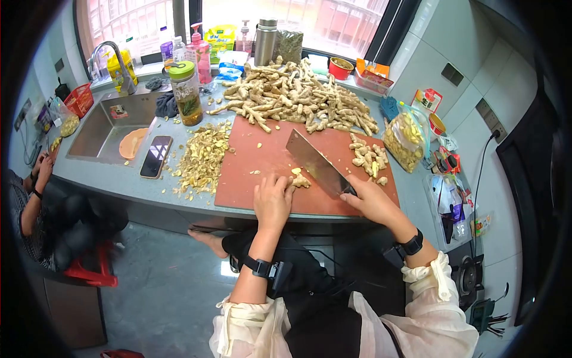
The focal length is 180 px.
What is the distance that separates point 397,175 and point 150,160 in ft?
2.668

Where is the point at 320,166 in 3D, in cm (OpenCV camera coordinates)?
(7.8, -2.0, 41.8)

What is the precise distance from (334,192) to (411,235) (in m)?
0.209

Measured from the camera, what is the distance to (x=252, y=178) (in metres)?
0.459

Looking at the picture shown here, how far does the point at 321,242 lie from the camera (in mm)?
1218

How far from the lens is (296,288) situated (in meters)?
0.468

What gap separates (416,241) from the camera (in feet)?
0.924

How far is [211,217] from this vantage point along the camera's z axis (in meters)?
0.774

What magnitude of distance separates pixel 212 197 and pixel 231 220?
1.371 feet

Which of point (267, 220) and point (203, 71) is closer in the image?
point (267, 220)

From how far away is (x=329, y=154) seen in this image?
53.9 cm

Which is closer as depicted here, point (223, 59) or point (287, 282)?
point (287, 282)

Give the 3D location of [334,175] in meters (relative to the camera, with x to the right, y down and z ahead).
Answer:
(0.104, 0.000, 0.395)

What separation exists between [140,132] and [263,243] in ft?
2.592

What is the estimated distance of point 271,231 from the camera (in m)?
0.370

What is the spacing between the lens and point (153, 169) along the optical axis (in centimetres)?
42.1

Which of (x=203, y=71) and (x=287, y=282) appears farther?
(x=203, y=71)

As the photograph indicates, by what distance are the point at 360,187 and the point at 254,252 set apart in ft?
0.826

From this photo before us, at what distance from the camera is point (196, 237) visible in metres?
0.782

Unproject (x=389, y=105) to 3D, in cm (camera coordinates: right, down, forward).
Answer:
(51.5, -34.9, 76.9)

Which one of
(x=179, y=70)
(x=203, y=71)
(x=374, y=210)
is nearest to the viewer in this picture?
(x=374, y=210)

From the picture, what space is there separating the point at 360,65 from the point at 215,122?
74.0 cm

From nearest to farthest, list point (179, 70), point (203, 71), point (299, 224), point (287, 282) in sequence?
point (179, 70), point (287, 282), point (203, 71), point (299, 224)
